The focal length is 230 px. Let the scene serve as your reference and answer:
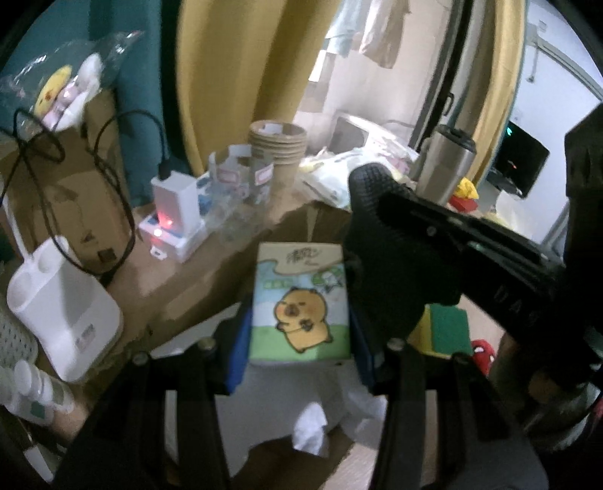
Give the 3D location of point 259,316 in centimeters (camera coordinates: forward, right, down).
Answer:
(9.9, -1.8, 3.3)

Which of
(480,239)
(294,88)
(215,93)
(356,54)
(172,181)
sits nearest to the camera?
(480,239)

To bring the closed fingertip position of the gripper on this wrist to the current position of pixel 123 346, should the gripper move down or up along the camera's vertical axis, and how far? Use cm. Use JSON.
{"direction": "down", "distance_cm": 5.7}

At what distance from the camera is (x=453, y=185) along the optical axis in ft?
1.135

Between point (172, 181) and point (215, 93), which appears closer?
point (172, 181)

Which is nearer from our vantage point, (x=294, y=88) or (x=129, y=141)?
(x=129, y=141)

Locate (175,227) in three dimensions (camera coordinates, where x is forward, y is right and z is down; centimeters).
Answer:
(21.2, -12.7, -1.6)

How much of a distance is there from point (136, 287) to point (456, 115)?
3.940 ft

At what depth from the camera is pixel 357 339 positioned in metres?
0.090

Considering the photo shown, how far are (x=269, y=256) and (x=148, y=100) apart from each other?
0.218 m

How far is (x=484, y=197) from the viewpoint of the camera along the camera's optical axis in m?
0.891

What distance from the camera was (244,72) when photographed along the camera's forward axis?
231 millimetres

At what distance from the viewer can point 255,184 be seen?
0.193 m

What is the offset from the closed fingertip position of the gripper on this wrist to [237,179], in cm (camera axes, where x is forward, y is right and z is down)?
(5.4, -5.2, -8.8)

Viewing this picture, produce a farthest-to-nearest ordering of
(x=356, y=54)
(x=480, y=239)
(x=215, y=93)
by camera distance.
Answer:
(x=356, y=54), (x=215, y=93), (x=480, y=239)

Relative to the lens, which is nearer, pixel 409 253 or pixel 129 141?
pixel 409 253

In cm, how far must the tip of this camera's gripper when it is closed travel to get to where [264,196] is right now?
12.0

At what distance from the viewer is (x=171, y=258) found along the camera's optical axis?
0.224 meters

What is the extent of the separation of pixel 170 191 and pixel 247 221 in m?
0.081

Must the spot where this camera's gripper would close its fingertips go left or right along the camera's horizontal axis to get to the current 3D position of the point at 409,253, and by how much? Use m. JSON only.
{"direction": "right", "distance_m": 0.057}

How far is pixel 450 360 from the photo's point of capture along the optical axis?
0.215 feet

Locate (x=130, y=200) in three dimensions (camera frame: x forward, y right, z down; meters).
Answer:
(0.259, -0.238, -0.060)

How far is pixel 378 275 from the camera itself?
0.117 m

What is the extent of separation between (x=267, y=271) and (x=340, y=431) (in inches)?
5.56

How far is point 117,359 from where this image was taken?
13.4cm

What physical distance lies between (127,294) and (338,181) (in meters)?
0.323

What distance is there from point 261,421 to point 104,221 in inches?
8.50
